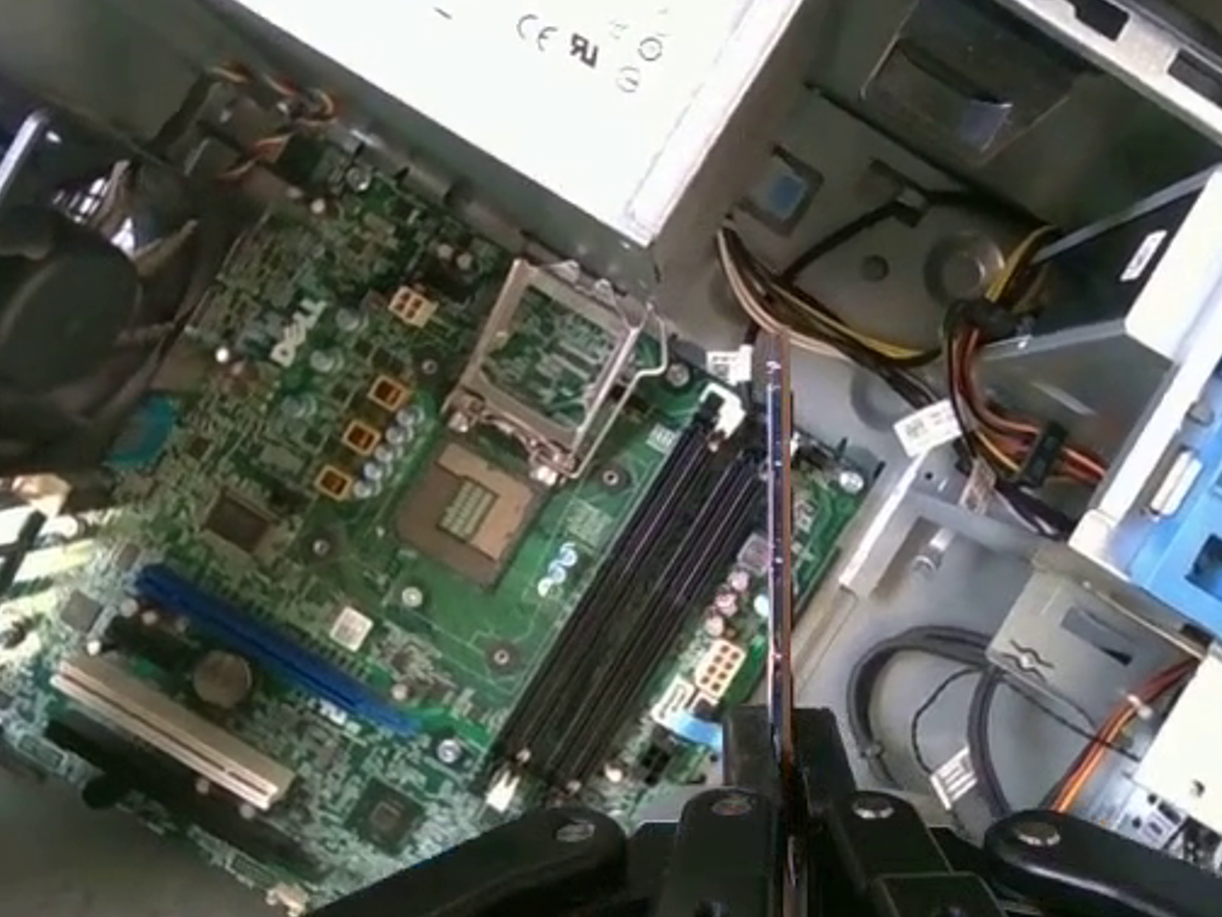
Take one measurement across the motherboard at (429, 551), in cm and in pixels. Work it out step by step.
True size ≈ 24.8 cm
Edge pixels: (244, 879), (584, 278)
Size in the image = √((584 - 244)² + (879 - 278)²) = 691 px
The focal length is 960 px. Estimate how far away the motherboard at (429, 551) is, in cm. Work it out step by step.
Depth = focal length × true size / size in the image = 960 × 24.8 / 691 = 34.5 cm
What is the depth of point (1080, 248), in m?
0.263
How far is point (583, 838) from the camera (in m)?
0.107
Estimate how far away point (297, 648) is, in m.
0.338
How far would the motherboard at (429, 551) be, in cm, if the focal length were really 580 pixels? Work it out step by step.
Depth = focal length × true size / size in the image = 580 × 24.8 / 691 = 20.8 cm
